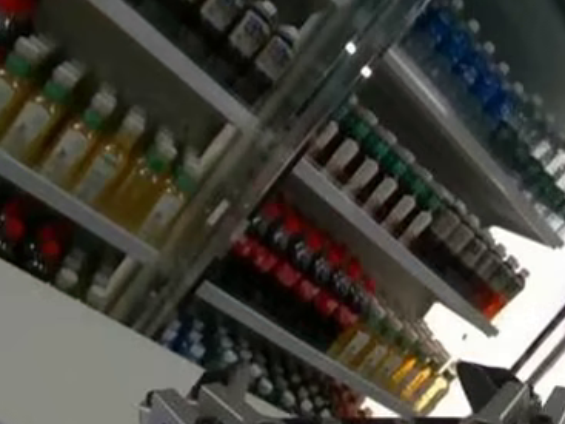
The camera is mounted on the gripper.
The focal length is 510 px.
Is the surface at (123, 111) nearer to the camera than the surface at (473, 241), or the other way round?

It's the surface at (123, 111).

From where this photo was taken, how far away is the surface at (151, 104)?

About 4.4 feet.

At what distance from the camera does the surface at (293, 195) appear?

Approximately 4.9 feet.

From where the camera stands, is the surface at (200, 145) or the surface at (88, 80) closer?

The nearer one is the surface at (88, 80).

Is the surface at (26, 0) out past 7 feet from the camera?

Nope.

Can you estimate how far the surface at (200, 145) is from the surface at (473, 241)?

Looks like 2.6 feet.

